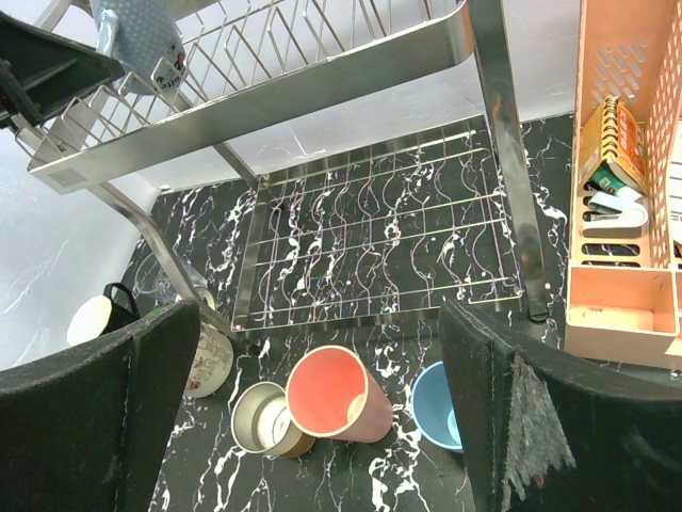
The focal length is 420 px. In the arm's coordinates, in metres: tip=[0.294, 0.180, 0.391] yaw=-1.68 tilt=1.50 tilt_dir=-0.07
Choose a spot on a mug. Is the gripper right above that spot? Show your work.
Mug: pixel (139, 31)
Going straight down, the gripper lands at: (482, 462)
Offset right in the picture: about -0.159 m
Offset up in the picture: about 0.280 m
Picture right, in the arm's axes = (cos(yaw), sin(yaw)) = (cos(-1.68), sin(-1.68)) = (-0.109, -0.994)
Picture up, in the arm's axes = (-sin(yaw), cos(yaw)) = (0.994, -0.109)
Move = offset right * picture right + offset up * picture up = -0.159 * (-0.109, -0.994) + 0.280 * (0.994, -0.109) = (0.296, 0.128) m
Target = tip + move = (0.294, 0.180) + (0.296, 0.128) = (0.590, 0.308) m
Distance to move = sqrt(0.296^2 + 0.128^2) = 0.322 m
Lined up (within 0.02 m)? 0.322 >= 0.02, so no
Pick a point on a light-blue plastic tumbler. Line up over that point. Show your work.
Light-blue plastic tumbler: pixel (432, 402)
Going straight down, the gripper lands at: (482, 462)
Offset right in the picture: about -0.028 m
Offset up in the picture: about 0.045 m
Picture right, in the arm's axes = (cos(yaw), sin(yaw)) = (cos(-1.68), sin(-1.68)) = (-0.109, -0.994)
Picture up, in the arm's axes = (-sin(yaw), cos(yaw)) = (0.994, -0.109)
Move = offset right * picture right + offset up * picture up = -0.028 * (-0.109, -0.994) + 0.045 * (0.994, -0.109) = (0.048, 0.023) m
Target = tip + move = (0.294, 0.180) + (0.048, 0.023) = (0.342, 0.203) m
Distance to move = sqrt(0.048^2 + 0.023^2) = 0.053 m
Lined up before the move (within 0.02 m)? 0.053 >= 0.02, so no
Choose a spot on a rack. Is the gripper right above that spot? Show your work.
Rack: pixel (282, 80)
Going straight down, the gripper lands at: (482, 462)
Offset right in the picture: about -0.030 m
Offset up in the picture: about 0.162 m
Picture right, in the arm's axes = (cos(yaw), sin(yaw)) = (cos(-1.68), sin(-1.68)) = (-0.109, -0.994)
Picture up, in the arm's axes = (-sin(yaw), cos(yaw)) = (0.994, -0.109)
Move = offset right * picture right + offset up * picture up = -0.030 * (-0.109, -0.994) + 0.162 * (0.994, -0.109) = (0.164, 0.012) m
Target = tip + move = (0.294, 0.180) + (0.164, 0.012) = (0.458, 0.192) m
Distance to move = sqrt(0.164^2 + 0.012^2) = 0.164 m
Lined up (within 0.02 m)? 0.164 >= 0.02, so no
